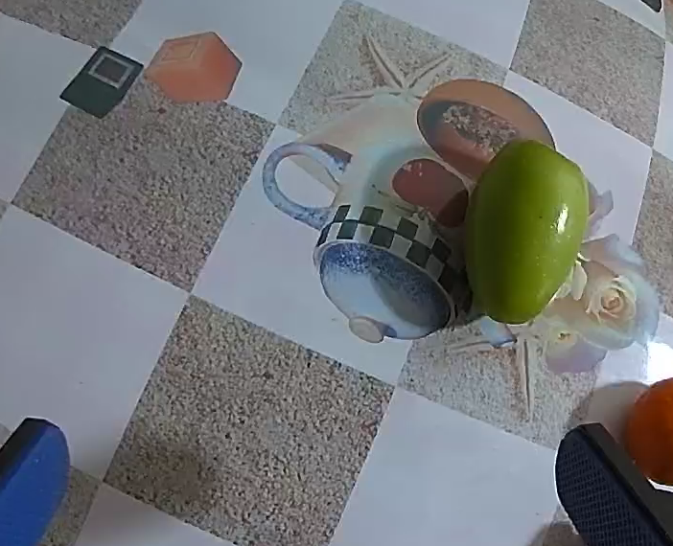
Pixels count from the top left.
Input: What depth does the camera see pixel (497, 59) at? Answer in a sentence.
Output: From the look of it, pixel (497, 59) is 20.6 cm from the camera.
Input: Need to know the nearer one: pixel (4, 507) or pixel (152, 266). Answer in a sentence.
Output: Of pixel (4, 507) and pixel (152, 266), the shallower in depth is pixel (4, 507).
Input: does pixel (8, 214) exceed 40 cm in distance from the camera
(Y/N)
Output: N
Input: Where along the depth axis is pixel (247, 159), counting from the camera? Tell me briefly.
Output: The camera is separated from pixel (247, 159) by 18.2 cm.
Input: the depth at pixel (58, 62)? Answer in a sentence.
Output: From the viewpoint of this photo, pixel (58, 62) is 17.9 cm away.
